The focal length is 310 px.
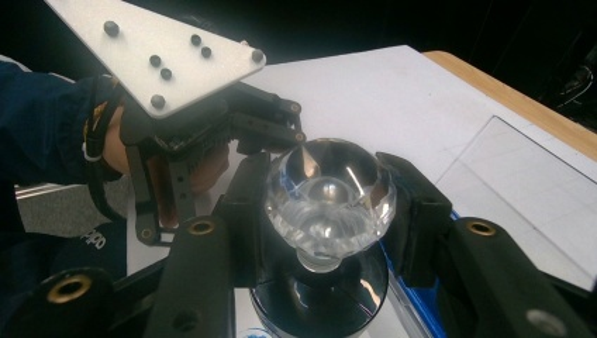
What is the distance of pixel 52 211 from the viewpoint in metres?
1.088

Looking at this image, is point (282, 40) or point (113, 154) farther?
point (282, 40)

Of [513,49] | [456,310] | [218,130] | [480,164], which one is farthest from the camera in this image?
[513,49]

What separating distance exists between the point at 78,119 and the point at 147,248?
115mm

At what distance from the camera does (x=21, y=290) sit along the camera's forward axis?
0.830 ft

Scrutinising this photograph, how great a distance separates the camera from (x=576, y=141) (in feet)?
1.333

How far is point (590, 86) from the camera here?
146.7 cm

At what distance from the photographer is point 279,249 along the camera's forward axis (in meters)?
0.093

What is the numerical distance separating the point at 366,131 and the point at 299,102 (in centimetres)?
10.5

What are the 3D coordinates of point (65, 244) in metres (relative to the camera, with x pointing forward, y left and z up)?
(0.305, 0.234, -0.076)

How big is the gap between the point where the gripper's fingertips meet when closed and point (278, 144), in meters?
0.096

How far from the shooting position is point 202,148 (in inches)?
7.21

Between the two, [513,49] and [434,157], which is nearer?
[434,157]

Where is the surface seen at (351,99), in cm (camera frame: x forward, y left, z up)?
(43.2, -7.5, 9.8)

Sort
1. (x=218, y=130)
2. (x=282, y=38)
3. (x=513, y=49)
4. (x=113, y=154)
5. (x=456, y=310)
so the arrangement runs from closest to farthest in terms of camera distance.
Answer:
(x=456, y=310) < (x=218, y=130) < (x=113, y=154) < (x=282, y=38) < (x=513, y=49)

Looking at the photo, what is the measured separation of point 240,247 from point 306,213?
1.8 cm

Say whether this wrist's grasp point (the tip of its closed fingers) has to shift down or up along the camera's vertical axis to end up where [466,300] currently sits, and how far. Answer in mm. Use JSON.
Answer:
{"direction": "down", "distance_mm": 20}

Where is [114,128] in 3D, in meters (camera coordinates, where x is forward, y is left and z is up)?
(0.216, 0.130, 0.028)

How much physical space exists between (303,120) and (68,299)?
351mm

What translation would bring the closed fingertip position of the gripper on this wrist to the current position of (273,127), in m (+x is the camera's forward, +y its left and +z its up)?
(0.085, 0.024, 0.033)

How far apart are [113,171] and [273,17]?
2.979 feet

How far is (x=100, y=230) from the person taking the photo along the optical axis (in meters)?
0.317

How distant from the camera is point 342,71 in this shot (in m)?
0.496

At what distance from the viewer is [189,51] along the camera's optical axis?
13.2 cm

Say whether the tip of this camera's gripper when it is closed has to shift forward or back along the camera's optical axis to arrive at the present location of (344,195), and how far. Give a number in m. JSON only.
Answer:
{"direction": "back", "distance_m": 0.036}

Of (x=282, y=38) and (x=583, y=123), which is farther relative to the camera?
(x=583, y=123)

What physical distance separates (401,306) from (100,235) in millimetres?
292
